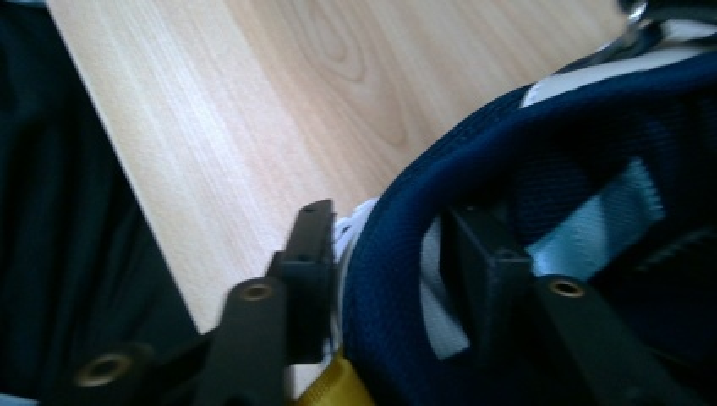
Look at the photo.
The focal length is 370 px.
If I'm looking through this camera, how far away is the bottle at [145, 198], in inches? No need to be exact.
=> no bottle in this image
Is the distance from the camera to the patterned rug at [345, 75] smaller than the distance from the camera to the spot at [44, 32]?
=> not in frame
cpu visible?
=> no
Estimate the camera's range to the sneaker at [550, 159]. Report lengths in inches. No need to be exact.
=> ~4 in
